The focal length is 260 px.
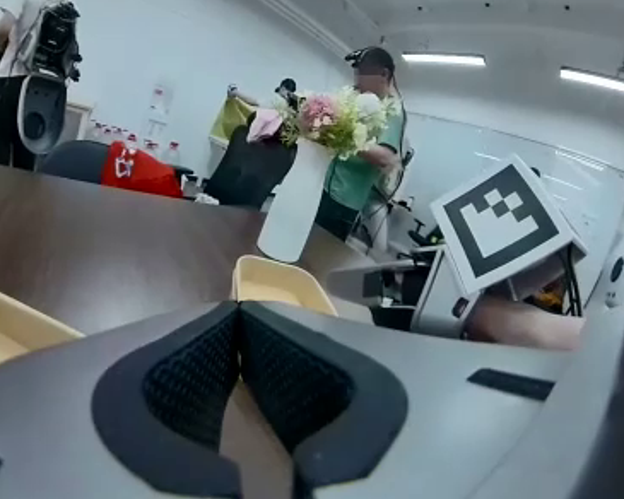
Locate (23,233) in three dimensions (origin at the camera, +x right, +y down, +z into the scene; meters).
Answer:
(-0.357, 0.008, 0.204)

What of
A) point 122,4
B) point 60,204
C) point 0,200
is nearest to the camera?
point 0,200

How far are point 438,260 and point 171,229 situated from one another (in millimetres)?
413

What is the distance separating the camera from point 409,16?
312.0 centimetres

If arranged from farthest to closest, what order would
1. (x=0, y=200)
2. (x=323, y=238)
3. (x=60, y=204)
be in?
(x=323, y=238) → (x=60, y=204) → (x=0, y=200)

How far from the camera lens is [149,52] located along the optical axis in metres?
1.90

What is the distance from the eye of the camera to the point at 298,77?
11.159 ft

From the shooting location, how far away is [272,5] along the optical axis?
7.629 feet

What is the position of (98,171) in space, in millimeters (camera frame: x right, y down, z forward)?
(-621, -201, 566)

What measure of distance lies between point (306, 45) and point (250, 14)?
3.529ft

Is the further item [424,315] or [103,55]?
[103,55]

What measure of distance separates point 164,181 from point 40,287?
23.82 inches

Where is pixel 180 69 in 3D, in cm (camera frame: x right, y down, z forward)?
(-144.9, -206.9, 222.7)

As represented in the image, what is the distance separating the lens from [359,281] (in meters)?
0.23

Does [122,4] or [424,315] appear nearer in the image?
[424,315]

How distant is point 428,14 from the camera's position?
293.4 centimetres

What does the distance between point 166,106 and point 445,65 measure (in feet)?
15.62

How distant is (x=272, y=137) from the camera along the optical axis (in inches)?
55.30

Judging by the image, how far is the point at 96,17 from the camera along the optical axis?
1.32 m

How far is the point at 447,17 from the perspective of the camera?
9.169ft

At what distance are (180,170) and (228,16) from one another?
2.63m

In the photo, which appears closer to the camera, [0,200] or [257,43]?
[0,200]

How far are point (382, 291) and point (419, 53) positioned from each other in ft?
13.75
